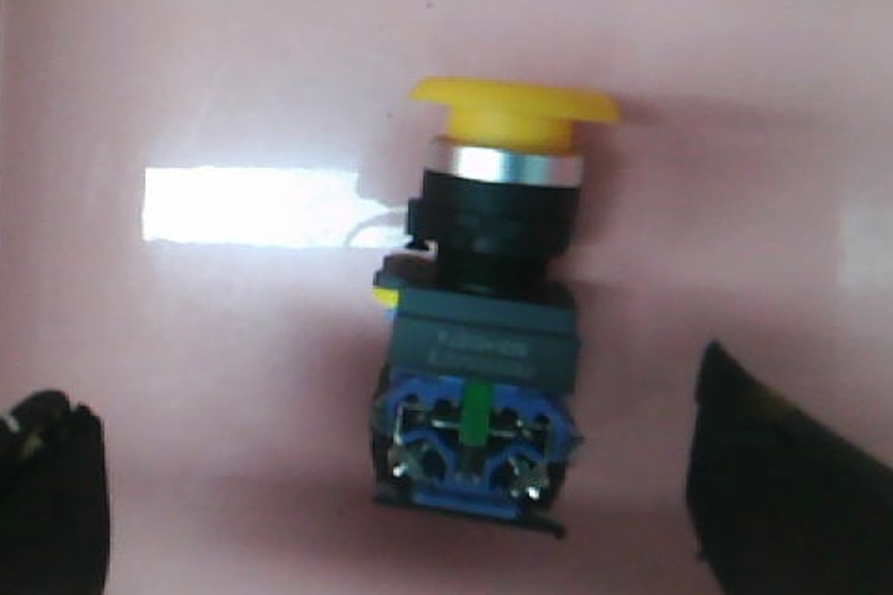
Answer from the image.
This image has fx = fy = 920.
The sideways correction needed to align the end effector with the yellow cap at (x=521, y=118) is 2.3 cm to the right.
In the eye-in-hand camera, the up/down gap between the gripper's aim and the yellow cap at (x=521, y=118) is 2.7 cm up.
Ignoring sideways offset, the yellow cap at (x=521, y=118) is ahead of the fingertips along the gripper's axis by 6.0 cm.
